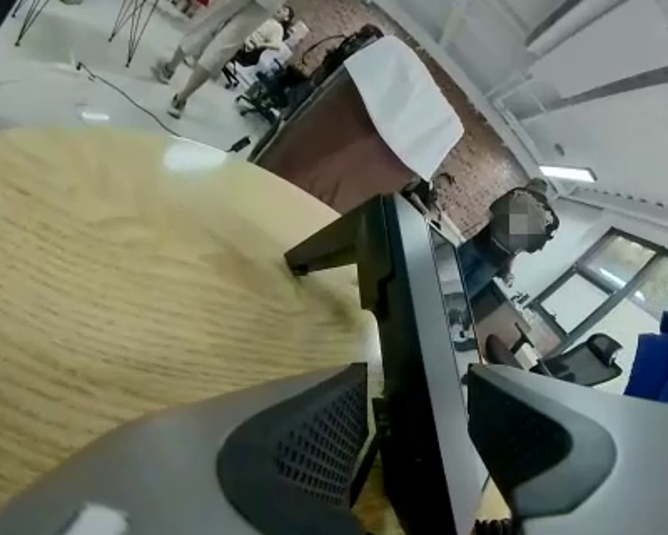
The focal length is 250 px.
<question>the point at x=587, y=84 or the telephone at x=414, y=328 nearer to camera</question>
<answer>The telephone at x=414, y=328</answer>
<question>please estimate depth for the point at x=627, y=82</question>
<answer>0.82m</answer>
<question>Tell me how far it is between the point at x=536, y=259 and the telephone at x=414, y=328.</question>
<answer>4.11m</answer>
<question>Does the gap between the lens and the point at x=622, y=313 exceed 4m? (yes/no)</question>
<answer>No</answer>
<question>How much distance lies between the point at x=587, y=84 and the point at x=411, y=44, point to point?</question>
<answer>3.17m</answer>
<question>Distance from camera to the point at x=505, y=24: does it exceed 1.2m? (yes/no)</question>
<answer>Yes</answer>
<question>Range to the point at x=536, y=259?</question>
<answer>2.96m</answer>
